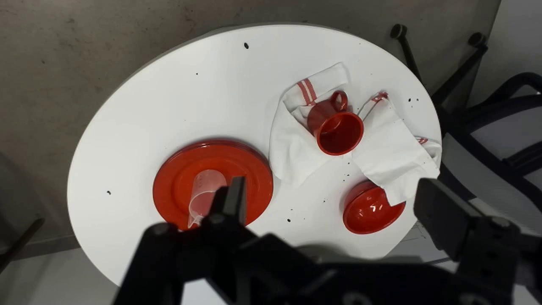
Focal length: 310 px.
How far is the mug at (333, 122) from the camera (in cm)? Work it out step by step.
True size ≈ 11.5 cm
Edges: (321, 101), (350, 150)
Size in the image = √((350 − 321)² + (150 − 101)²) = 57 px
Depth = focal length × true size / size in the image = 310 × 11.5 / 57 = 62.5 cm
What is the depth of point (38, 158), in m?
1.364
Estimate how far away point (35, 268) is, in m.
1.548
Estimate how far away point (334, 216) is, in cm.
85.4
